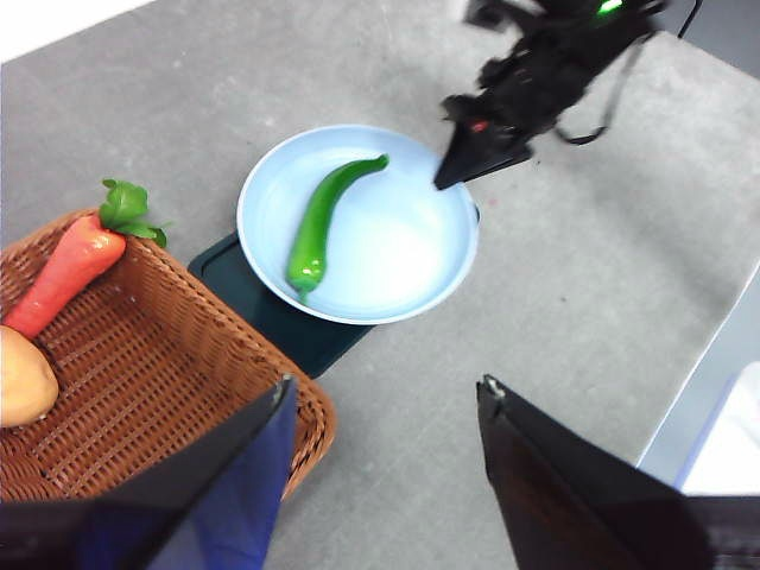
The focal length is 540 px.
How wide is the light-blue plate from the gripper's point of view?

22cm

What is the distance between the light-blue plate at pixel (410, 254) and the long glossy green pepper at pixel (322, 225), measured point to point?

9cm

In terms of depth, which comes first from the camera: the brown wicker basket or the light-blue plate?

the brown wicker basket

